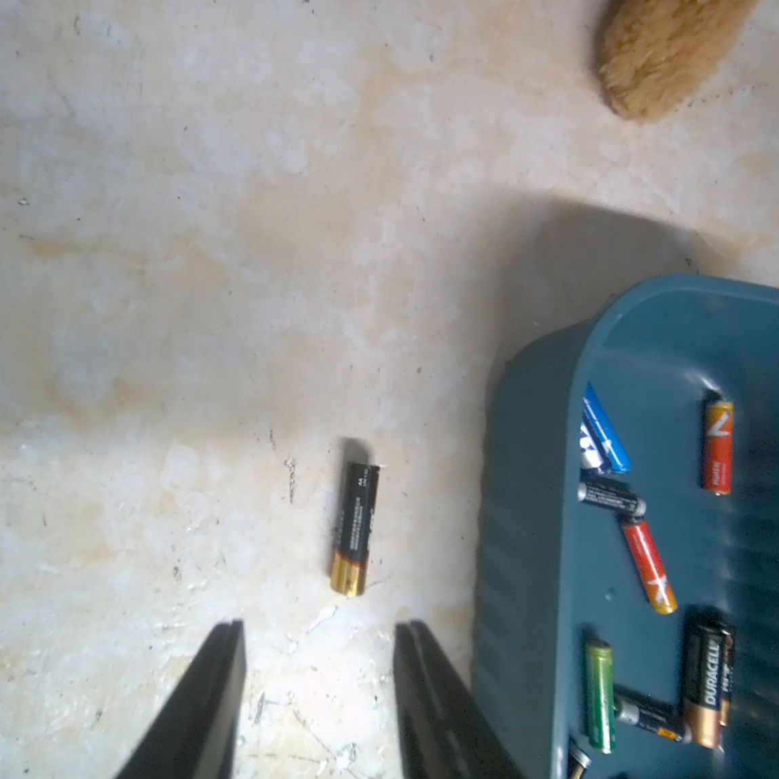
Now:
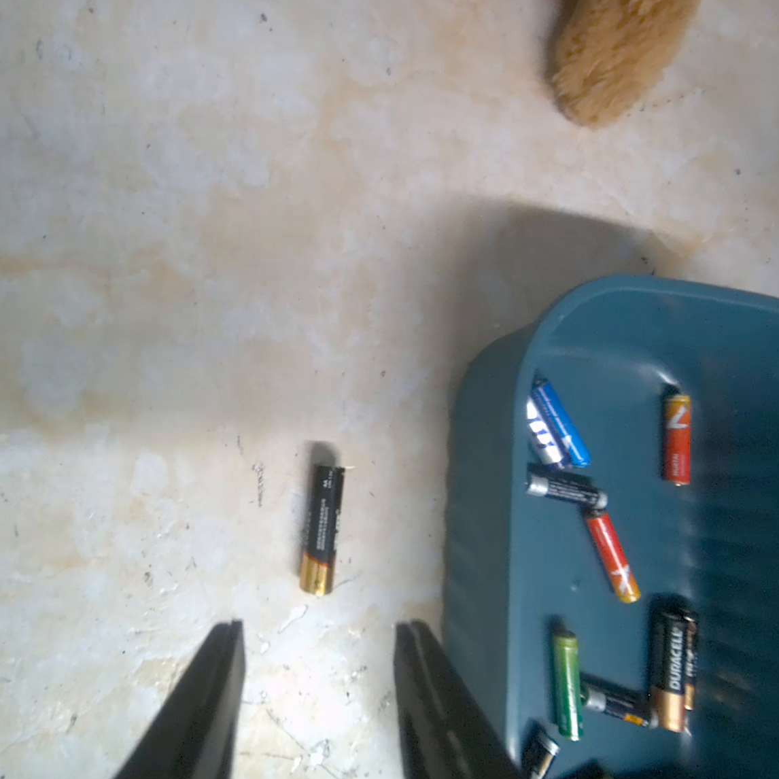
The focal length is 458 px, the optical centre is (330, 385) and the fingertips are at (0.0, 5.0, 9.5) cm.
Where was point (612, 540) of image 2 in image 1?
[650, 549]
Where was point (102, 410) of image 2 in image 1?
[133, 400]
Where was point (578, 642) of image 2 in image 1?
[613, 652]
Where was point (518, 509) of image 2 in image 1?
[569, 517]
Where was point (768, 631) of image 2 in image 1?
out of view
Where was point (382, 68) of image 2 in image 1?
[425, 54]
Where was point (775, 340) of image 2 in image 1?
out of view
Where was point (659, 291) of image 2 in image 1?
[718, 293]
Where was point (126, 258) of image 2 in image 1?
[161, 244]
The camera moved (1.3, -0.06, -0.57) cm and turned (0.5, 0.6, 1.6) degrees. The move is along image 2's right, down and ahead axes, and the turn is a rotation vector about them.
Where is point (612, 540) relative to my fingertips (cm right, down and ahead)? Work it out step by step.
In image 1: (650, 549)
Lens distortion: small
Corrected for the turn = (650, 549) rotated by (-0.5, -0.6, -1.6) degrees = (648, 543)
Shift in x = 648 - 612 = 36 px
Pixels from centre = 648 - 330 = 318 px
Depth = (focal length * move right - pixels from centre * move ahead) / shift = (458 * 1.3 - 318 * (-0.57)) / 36 = (595.4 - (-181.26)) / 36 = 776.66 / 36 = 21.6 cm
Right of the camera ≈ 13.4 cm
Down from the camera ≈ 6.9 cm
Offset = (right, down, depth) - fingertips = (13.4, 6.9, 21.6) - (0.0, 5.0, 9.5) = (13.4, 1.9, 12.1) cm
Is that point where the fingertips would close? no
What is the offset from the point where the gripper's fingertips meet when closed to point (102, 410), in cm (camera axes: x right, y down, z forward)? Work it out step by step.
In image 1: (133, 400)
Lens distortion: small
Corrected for the turn = (133, 400) rotated by (-0.5, -0.6, -1.6) degrees = (128, 410)
Shift in x = 128 - 102 = 26 px
Pixels from centre = 128 - 330 = -202 px
Depth = (focal length * move right - pixels from centre * move ahead) / shift = (458 * 1.3 - (-202) * (-0.57)) / 26 = (595.4 - 115.14) / 26 = 480.26 / 26 = 18.5 cm
Right of the camera = (x - centre x) * depth / focal length = (102 - 330) * 18.5 / 458 = -9.2 cm
Down from the camera = (y - centre y) * depth / focal length = (410 - 385) * 18.5 / 458 = 1.0 cm
Offset = (right, down, depth) - fingertips = (-9.2, 1.0, 18.5) - (0.0, 5.0, 9.5) = (-9.2, -4.0, 9.0) cm
Is that point where the fingertips would close? no
